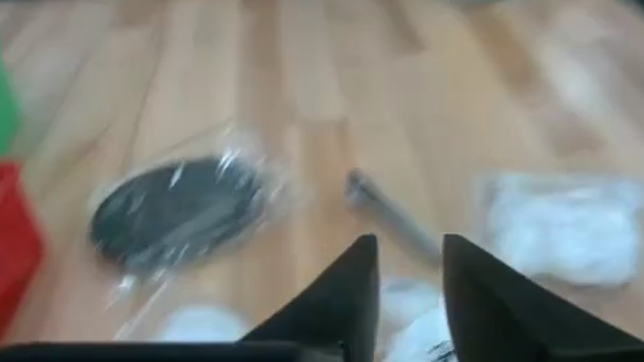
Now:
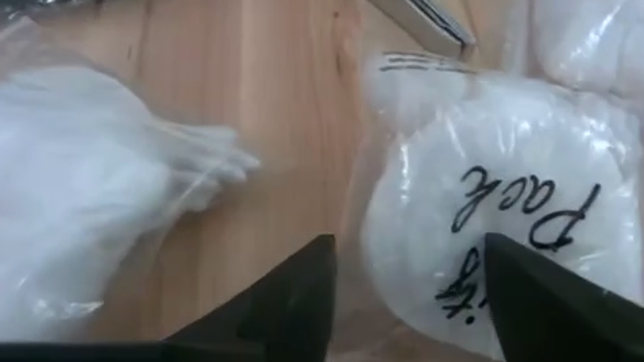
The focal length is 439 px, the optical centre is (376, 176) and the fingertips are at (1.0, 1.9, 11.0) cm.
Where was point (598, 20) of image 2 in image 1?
[529, 227]
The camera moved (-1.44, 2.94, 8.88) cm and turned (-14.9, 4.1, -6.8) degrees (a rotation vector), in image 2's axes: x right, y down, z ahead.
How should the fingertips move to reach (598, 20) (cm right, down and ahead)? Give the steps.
Same point in image 1: (529, 227)
Lens distortion: small
With the camera's turn undone = (529, 227) rotated by (14.9, -4.1, 6.8) degrees = (494, 128)
Disparity in y = 128 − 20 = 108 px
Pixels from centre = 128 − 176 = -48 px
Depth = (focal length × move down − pixels from centre × move ahead) ÷ disparity = (439 × 2.94 − (-48) × 8.88) ÷ 108 = (1290.66 − (-426.24)) ÷ 108 = 1716.9 ÷ 108 = 15.9 cm
Right of the camera = (x − centre x) × depth ÷ focal length = (598 − 376) × 15.9 ÷ 439 = 8.0 cm
Down from the camera = (y − centre y) × depth ÷ focal length = (20 − 176) × 15.9 ÷ 439 = -5.7 cm
Offset = (right, down, depth) − fingertips = (8.0, -5.7, 15.9) − (1.0, 1.9, 11.0) = (7.0, -7.6, 4.9) cm
Between the fingers? no
